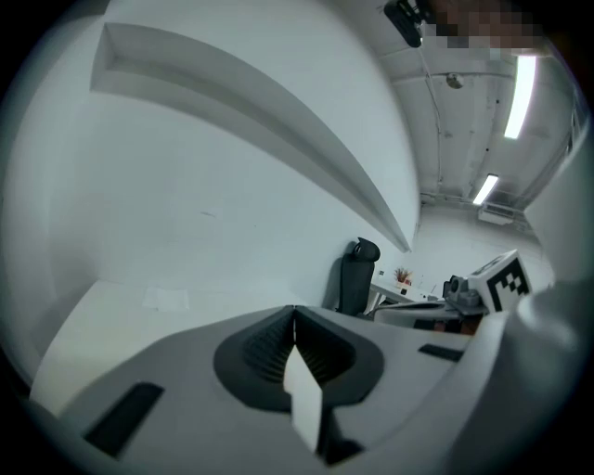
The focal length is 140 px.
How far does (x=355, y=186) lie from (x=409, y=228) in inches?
88.99

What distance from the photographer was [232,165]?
0.41 meters

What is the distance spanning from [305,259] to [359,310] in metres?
0.69

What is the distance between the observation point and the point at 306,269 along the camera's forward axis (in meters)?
0.76

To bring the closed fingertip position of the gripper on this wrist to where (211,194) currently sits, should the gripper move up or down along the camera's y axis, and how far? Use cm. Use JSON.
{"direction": "up", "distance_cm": 19.0}

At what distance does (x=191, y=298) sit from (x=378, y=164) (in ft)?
3.86

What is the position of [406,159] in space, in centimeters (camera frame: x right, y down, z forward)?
(139.0, -99.3, 136.9)

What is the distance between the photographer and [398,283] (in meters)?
1.38

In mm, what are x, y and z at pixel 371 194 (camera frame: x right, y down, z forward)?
(552, -315, 929)

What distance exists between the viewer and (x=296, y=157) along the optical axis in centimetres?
56.2

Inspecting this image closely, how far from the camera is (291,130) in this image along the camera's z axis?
509 mm

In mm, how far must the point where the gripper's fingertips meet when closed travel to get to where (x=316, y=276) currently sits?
762

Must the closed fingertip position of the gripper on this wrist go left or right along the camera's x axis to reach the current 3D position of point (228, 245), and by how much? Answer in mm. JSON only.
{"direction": "left", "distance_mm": 246}

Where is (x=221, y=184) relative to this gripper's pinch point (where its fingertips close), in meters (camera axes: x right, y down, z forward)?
(-0.250, -0.226, 0.296)

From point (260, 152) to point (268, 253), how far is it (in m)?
0.40

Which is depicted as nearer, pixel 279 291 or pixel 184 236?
pixel 184 236

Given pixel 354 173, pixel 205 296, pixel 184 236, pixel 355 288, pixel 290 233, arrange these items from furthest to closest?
pixel 355 288 > pixel 354 173 > pixel 290 233 > pixel 205 296 > pixel 184 236

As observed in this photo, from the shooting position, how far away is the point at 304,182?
62.2 cm

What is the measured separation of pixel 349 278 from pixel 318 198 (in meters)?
0.58

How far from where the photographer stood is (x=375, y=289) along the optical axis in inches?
50.98

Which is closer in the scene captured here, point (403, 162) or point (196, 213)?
point (196, 213)

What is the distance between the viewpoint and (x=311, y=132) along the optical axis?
494 millimetres

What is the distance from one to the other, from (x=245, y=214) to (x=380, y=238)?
1.58m

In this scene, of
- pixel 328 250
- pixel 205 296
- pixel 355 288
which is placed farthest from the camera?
pixel 355 288

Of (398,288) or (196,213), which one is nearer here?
(196,213)

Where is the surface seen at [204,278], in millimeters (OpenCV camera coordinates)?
(-321, 146, 430)

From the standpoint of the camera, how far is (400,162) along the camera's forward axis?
3.852 feet
